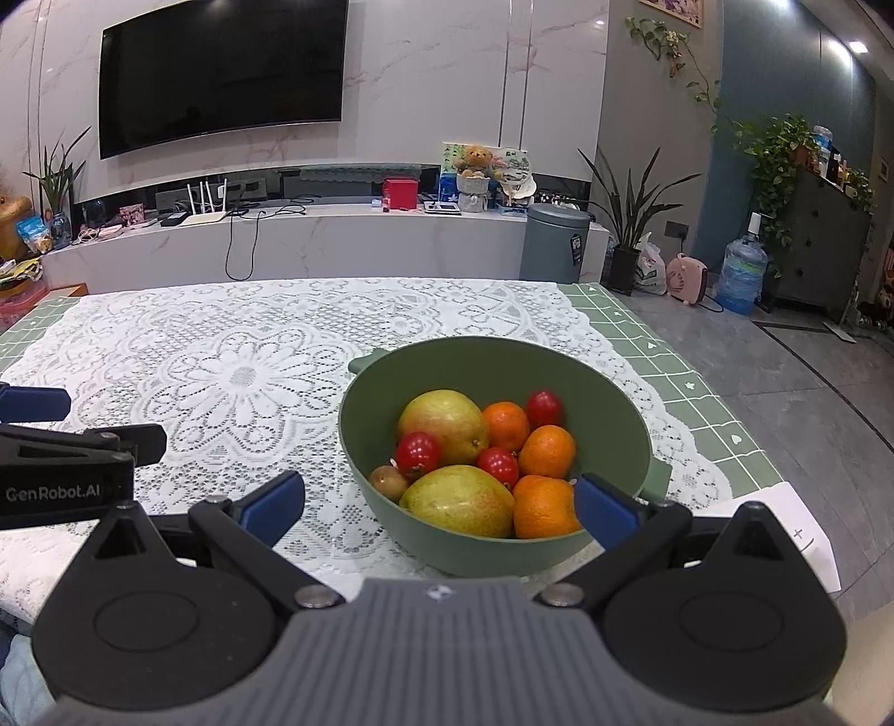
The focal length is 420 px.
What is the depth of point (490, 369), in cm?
33.8
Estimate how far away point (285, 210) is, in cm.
158.5
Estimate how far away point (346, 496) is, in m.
0.29
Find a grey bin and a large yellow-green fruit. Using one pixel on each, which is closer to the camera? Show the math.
Grey bin: pixel (554, 230), depth ≈ 145.9 cm
Large yellow-green fruit: pixel (445, 414), depth ≈ 28.6 cm
Comparison: 28.6 < 145.9
Answer: large yellow-green fruit
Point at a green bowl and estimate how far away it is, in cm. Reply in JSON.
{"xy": [491, 369], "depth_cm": 33.8}
